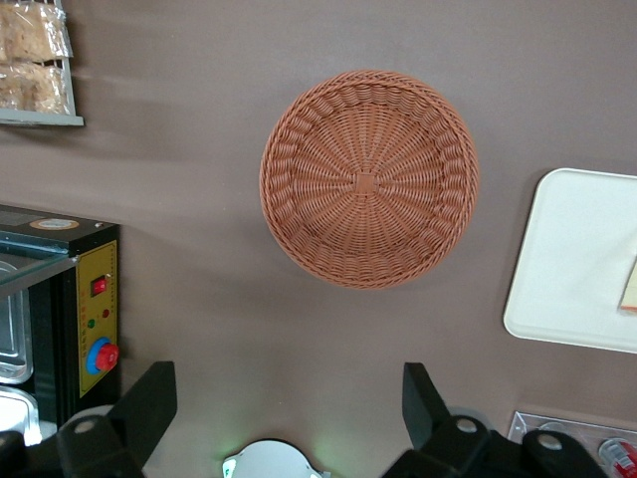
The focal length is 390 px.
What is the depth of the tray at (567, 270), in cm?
60.5
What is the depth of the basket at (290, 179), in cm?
51.9
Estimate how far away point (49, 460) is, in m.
0.10
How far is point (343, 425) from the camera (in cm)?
68.7
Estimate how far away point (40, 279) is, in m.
0.47
